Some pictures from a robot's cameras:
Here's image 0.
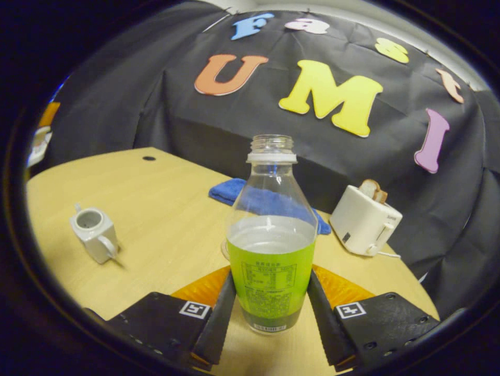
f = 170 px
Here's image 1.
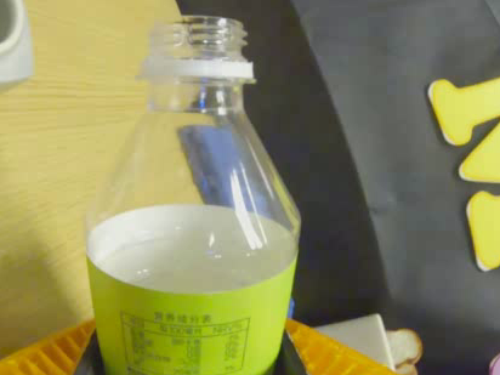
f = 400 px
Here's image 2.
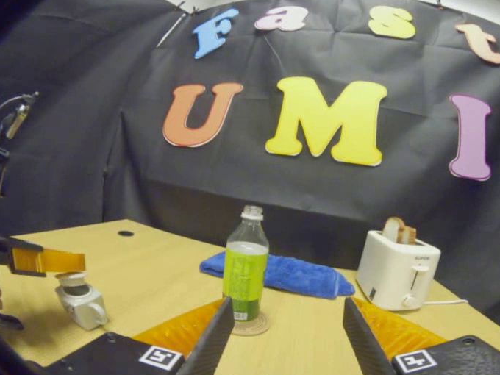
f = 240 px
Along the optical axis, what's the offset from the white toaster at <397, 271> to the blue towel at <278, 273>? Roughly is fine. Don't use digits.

One hundred sixty-two millimetres.

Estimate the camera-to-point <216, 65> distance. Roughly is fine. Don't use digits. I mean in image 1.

Ninety-one millimetres.

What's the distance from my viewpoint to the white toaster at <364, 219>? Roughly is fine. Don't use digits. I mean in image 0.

Three hundred twenty-two millimetres.

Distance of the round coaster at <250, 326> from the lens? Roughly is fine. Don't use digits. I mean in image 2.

Two hundred ninety-nine millimetres.

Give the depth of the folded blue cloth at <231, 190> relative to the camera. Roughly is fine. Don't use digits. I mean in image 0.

Four hundred fifty-one millimetres.

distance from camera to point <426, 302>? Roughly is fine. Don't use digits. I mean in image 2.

Three hundred forty-six millimetres.

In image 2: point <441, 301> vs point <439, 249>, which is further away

Point <439, 249>.

